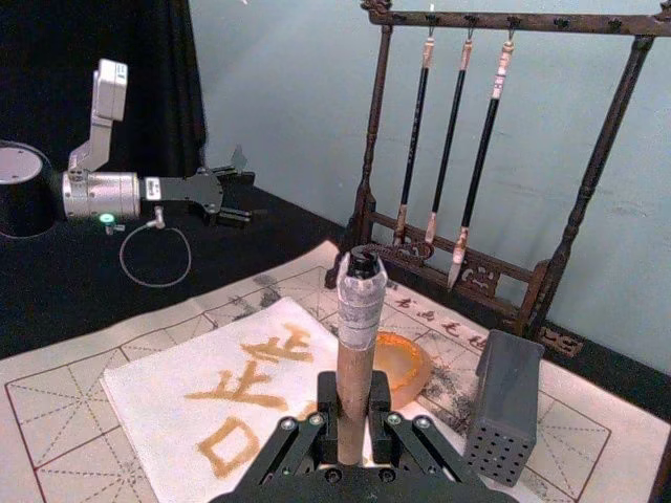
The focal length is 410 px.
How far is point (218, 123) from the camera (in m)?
1.009
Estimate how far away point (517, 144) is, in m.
0.520
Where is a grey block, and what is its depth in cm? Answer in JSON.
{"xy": [501, 432], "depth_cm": 30.5}
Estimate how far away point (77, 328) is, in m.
0.468
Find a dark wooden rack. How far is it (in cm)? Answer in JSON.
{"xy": [483, 269], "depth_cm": 47.4}
